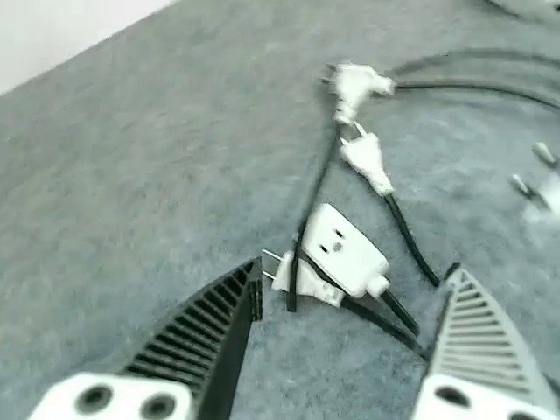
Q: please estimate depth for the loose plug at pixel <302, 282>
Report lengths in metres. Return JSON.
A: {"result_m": 0.223}
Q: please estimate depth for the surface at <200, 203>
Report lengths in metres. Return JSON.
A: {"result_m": 0.277}
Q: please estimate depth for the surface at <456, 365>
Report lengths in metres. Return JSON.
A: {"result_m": 0.082}
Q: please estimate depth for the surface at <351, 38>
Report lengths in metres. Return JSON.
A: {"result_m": 0.298}
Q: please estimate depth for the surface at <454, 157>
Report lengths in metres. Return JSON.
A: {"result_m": 0.238}
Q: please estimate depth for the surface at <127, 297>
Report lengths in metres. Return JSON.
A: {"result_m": 0.264}
